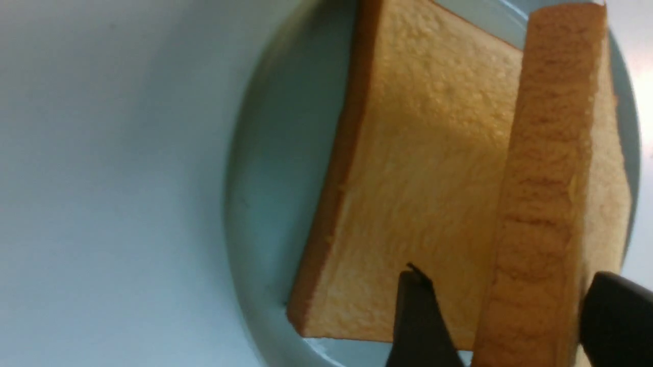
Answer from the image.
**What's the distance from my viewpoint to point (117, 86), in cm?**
Depth: 12.4 cm.

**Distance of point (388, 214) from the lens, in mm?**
It's about 155 mm away.

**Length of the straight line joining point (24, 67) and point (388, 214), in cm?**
I'd say 11.1 cm.

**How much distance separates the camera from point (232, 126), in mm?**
Roughly 139 mm.

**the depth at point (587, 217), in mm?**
99 mm, roughly.

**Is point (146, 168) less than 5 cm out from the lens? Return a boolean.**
False

